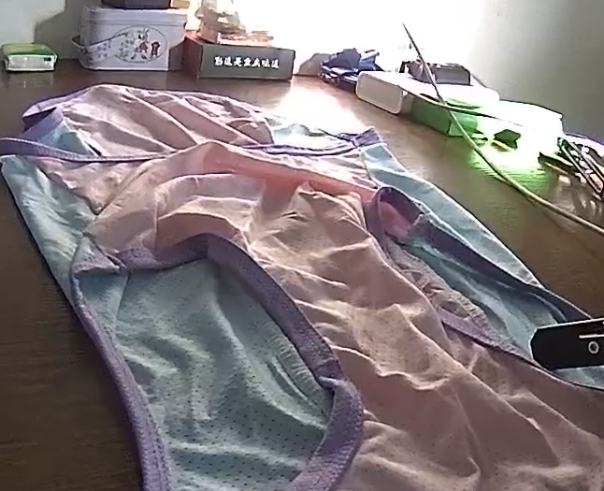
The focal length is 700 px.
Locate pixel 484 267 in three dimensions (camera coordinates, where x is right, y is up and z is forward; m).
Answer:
(0.097, -0.010, 0.364)

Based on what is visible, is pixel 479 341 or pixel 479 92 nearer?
pixel 479 341

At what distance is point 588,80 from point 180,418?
3.351ft

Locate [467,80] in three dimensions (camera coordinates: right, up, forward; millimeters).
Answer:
(183, 186, 748)

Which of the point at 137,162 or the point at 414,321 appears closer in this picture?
the point at 414,321

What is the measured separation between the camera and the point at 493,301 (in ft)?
1.126

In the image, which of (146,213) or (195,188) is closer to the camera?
(146,213)

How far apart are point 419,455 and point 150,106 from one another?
0.385m

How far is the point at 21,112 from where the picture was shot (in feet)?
1.714

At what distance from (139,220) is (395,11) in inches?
26.02

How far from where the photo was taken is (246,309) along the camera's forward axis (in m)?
0.289

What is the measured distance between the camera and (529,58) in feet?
3.243

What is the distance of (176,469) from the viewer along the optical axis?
0.667ft

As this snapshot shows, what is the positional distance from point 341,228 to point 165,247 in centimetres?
9.4

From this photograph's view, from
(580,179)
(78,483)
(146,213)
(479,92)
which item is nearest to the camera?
(78,483)

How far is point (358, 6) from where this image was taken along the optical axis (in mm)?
851

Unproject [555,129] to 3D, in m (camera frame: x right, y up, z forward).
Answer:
(0.260, 0.125, 0.682)

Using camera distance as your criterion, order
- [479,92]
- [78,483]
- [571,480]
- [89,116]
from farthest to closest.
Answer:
[479,92]
[89,116]
[571,480]
[78,483]

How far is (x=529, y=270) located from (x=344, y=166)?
0.151m

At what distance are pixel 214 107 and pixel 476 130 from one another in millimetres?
250

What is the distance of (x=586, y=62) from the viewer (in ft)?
3.388

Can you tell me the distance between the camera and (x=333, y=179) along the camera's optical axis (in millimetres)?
410

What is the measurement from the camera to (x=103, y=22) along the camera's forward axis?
66.5 cm
